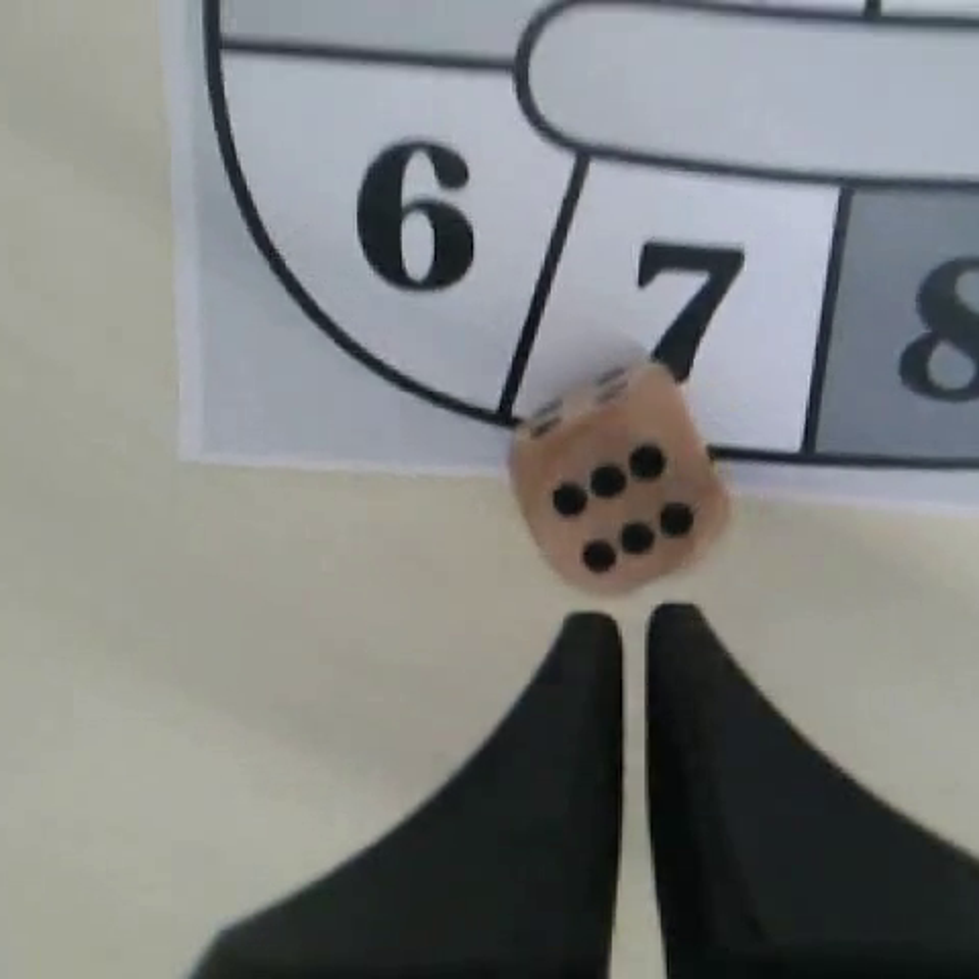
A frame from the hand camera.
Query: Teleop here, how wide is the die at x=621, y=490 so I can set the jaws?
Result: It measures about 2.9 centimeters.
